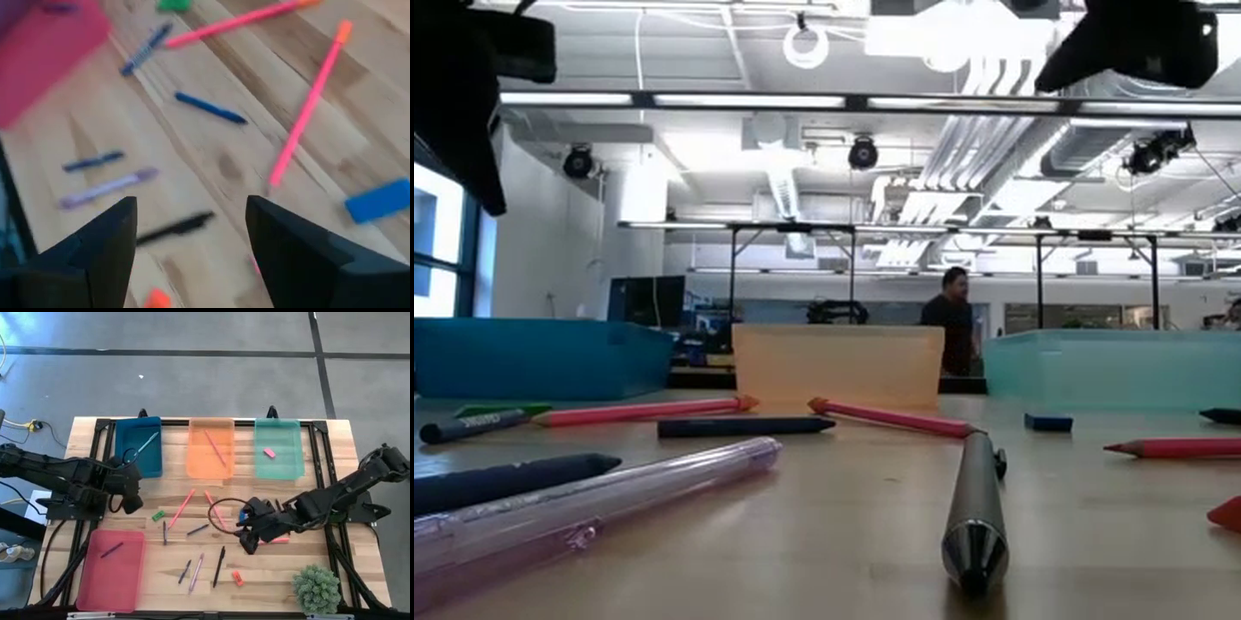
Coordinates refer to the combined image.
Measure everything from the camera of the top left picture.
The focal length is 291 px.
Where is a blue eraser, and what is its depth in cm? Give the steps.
Location: (382, 200)
Endpoints: (378, 187), (388, 216)
Span in pixels = √((388 - 378)² + (216 - 187)²) = 31 px
True span ≈ 2.3 cm
Distance = focal length · true span / span in pixels = 291 · 2.3 / 31 = 21.6 cm
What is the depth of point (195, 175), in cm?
30.2
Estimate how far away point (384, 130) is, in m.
0.243
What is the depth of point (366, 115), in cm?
25.1
